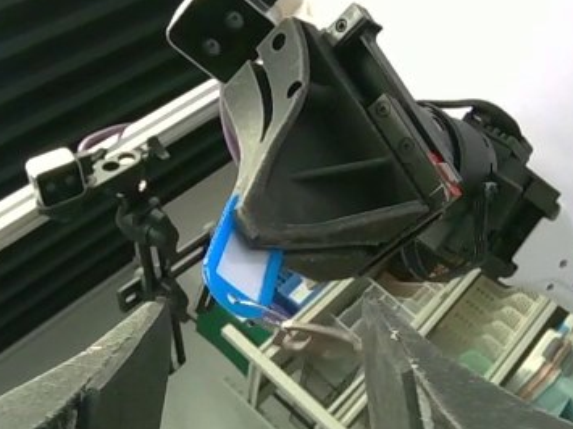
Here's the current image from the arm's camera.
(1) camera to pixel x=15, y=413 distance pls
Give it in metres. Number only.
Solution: 0.08
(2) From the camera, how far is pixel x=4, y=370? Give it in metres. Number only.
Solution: 2.75
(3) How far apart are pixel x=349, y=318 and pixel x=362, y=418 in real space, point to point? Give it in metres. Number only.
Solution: 0.40
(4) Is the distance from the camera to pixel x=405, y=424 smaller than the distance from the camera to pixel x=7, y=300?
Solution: yes
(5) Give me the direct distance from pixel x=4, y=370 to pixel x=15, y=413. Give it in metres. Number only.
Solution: 3.00
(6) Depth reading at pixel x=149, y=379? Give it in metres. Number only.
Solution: 0.13
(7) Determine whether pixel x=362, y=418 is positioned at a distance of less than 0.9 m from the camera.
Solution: no
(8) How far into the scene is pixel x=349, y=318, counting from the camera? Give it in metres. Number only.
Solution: 2.38
